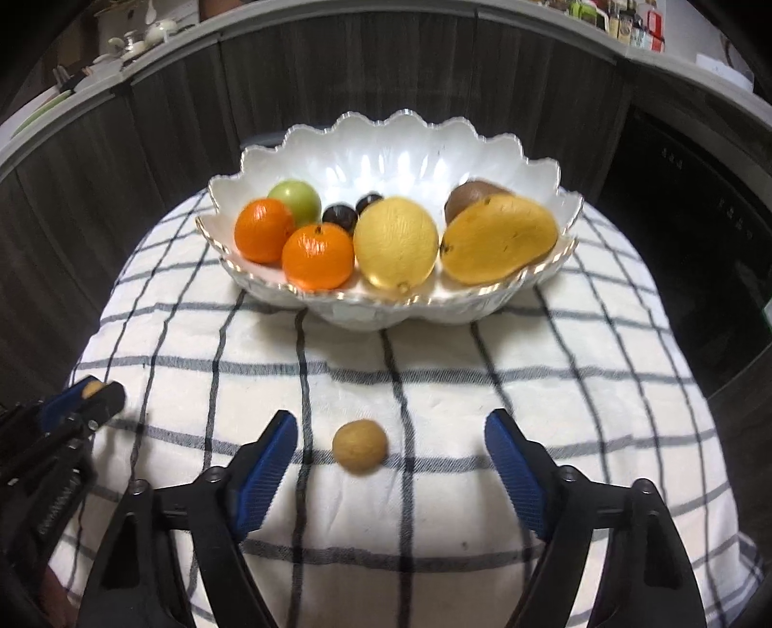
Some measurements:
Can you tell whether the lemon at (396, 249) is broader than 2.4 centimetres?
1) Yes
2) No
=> 1)
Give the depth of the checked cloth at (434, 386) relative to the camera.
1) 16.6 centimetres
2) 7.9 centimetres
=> 1)
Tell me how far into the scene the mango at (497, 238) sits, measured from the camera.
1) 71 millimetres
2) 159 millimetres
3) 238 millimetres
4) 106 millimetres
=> 2)
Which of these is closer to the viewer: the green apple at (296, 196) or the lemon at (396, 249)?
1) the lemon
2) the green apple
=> 1)
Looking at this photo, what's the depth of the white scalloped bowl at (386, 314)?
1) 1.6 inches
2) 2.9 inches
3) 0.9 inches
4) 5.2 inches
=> 4)
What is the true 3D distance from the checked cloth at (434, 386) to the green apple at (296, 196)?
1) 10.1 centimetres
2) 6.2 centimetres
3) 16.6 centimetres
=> 3)
